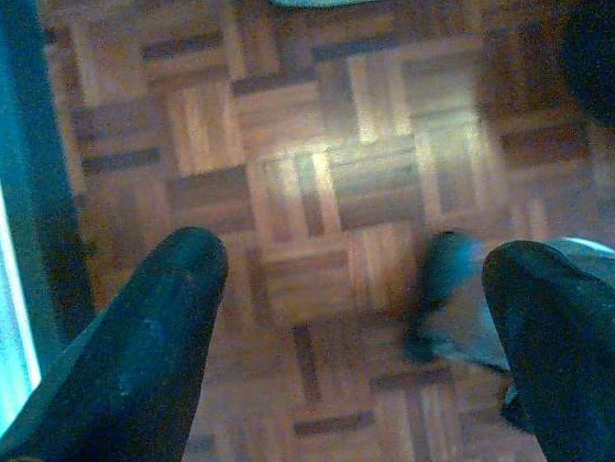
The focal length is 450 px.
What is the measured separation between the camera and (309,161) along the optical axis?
25.13 inches

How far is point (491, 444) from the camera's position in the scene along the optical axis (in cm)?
62.9

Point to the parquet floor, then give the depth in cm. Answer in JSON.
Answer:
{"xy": [333, 189], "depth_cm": 63.8}

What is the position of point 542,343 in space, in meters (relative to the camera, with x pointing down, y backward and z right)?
(0.019, -0.075, 0.041)

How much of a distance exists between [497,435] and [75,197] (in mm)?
710

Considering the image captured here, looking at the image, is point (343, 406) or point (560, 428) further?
point (343, 406)

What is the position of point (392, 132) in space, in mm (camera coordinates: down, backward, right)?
(-138, -624, 119)

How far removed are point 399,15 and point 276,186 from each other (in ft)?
0.961

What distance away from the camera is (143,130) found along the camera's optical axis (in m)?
0.655

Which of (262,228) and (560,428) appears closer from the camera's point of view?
(560,428)

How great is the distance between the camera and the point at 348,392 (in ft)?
2.133

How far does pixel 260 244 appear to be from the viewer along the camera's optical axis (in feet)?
2.128

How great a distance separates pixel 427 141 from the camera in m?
0.620

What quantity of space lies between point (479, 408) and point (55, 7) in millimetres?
846

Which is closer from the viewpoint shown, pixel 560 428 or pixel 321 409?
pixel 560 428

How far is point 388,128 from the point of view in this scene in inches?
24.55

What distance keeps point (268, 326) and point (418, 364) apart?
8.77 inches

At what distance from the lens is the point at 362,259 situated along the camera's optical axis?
636 mm
